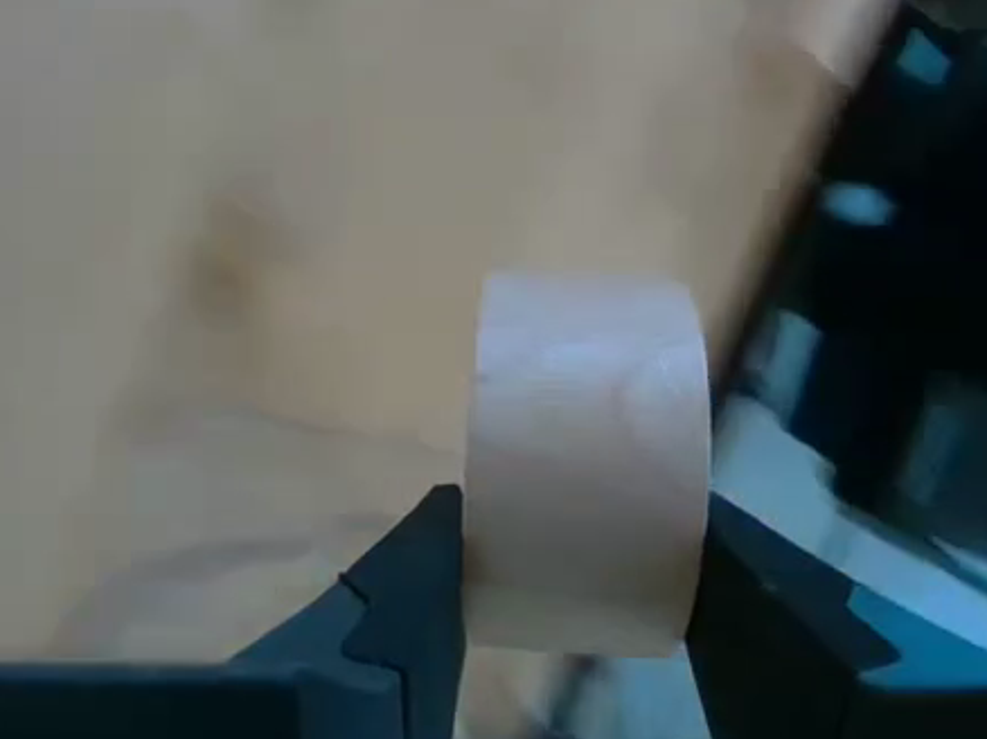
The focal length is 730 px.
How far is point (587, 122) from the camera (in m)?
0.27
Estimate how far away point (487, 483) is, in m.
0.09
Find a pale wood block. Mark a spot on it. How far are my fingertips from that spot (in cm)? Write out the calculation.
Where the fingertips would meet: pixel (565, 514), depth ~ 11.0 cm
Pale wood block: pixel (587, 460), depth ~ 9.1 cm
Forward = object depth - fingertip depth = 9.1 - 11.0 = -1.9 cm
Right of the fingertips ~ 0.1 cm
Down from the fingertips ~ -1.0 cm
Distance = sqrt(forward**2 + right**2 + down**2) = sqrt((-1.9)**2 + 0.1**2 + (-1.0)**2) = 2.1 cm
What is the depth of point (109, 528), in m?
0.24
